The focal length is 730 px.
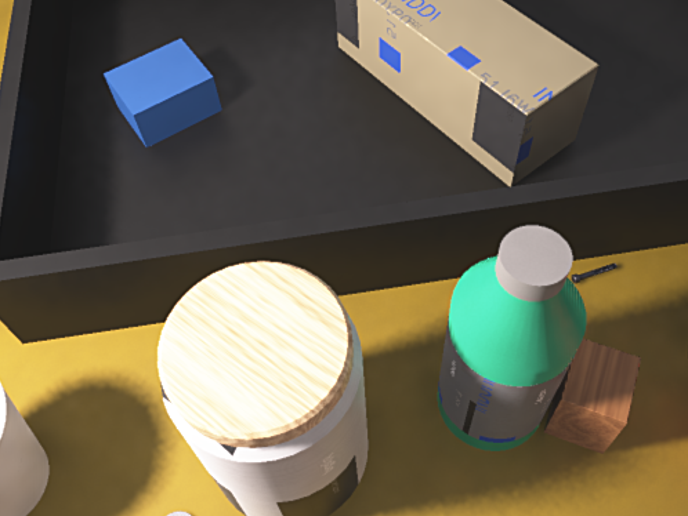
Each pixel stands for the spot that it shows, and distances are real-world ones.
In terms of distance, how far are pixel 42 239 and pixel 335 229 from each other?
0.704 ft

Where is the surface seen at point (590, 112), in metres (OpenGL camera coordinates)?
(0.188, 0.111, -0.553)

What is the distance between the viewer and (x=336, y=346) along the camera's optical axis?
0.30 metres

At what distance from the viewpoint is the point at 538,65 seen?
47.8 cm

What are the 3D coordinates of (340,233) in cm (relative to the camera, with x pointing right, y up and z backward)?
(-0.2, 1.4, -42.1)

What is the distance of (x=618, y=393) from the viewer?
0.38 meters

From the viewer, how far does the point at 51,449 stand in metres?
0.43

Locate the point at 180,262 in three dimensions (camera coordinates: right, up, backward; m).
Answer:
(-0.094, -0.003, -0.422)

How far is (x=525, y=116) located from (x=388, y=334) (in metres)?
0.16

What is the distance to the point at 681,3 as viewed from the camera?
0.61 m

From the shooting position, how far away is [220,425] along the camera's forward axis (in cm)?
28.8

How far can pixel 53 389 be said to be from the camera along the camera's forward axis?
45.6 cm

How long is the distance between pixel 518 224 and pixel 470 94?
10.7 cm

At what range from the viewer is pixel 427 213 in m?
0.42

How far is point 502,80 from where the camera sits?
47.2 cm
